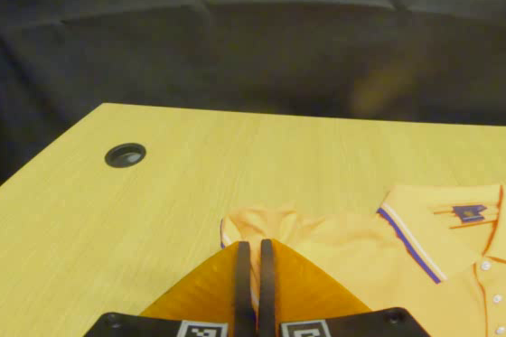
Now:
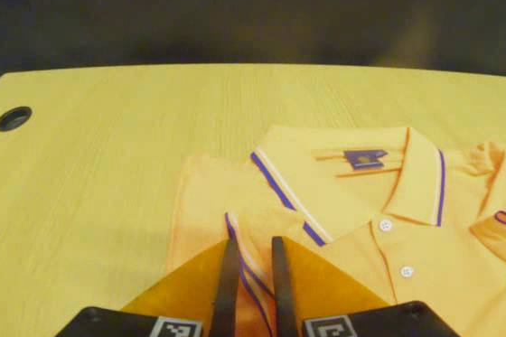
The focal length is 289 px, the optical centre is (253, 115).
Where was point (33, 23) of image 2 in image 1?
[135, 54]
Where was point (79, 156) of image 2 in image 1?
[207, 202]
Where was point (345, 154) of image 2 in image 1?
[454, 209]
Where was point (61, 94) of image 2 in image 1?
[172, 135]
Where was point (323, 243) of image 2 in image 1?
[440, 280]
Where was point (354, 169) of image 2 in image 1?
[462, 221]
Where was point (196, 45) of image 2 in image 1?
[306, 95]
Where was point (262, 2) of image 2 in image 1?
[372, 57]
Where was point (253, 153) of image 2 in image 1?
[380, 208]
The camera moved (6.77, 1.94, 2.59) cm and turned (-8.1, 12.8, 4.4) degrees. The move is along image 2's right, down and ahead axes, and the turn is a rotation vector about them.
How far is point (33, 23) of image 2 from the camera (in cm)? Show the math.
Same point in image 1: (135, 54)
Lens distortion: too large to triangulate
Estimated depth ≈ 40.0 cm
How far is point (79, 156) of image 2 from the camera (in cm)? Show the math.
Same point in image 1: (207, 202)
Lens distortion: too large to triangulate
Estimated depth ≈ 23.7 cm
